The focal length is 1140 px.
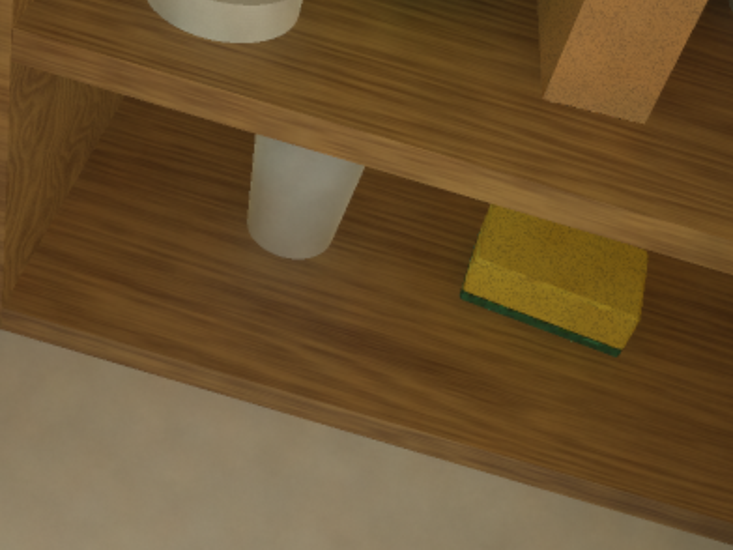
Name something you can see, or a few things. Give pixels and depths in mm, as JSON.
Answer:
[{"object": "sponge", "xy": [558, 279], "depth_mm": 630}]

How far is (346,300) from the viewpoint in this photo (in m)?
0.627

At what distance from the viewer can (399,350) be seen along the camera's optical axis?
610mm

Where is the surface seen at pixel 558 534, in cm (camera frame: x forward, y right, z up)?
(57.3, 9.4, -12.7)

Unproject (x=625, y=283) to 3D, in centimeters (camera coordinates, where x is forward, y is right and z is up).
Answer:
(64.1, 14.4, -0.4)

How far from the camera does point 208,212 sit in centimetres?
64.9

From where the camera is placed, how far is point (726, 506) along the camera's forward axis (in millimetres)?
590

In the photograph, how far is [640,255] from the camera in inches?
26.04

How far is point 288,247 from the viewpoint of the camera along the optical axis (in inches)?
24.87

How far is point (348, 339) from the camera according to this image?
607mm

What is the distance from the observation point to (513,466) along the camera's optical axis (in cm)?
58.2
